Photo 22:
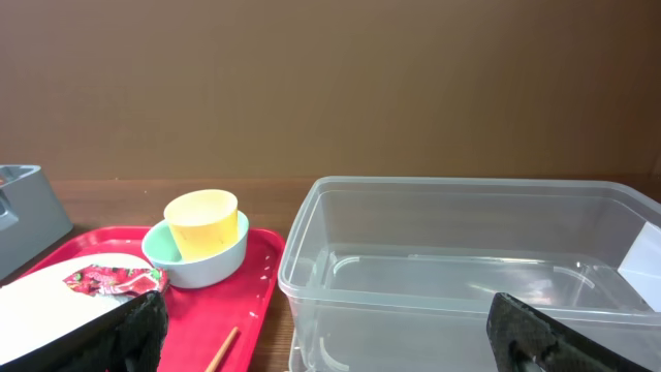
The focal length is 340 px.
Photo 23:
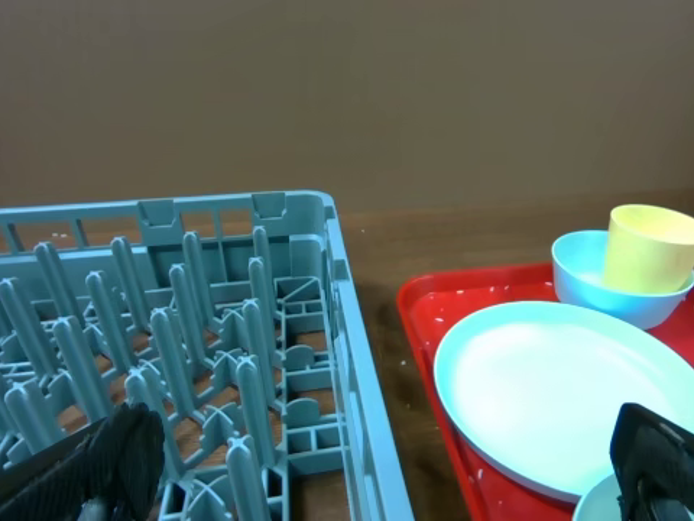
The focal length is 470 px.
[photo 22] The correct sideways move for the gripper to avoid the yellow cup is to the right.
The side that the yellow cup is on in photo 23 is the right.
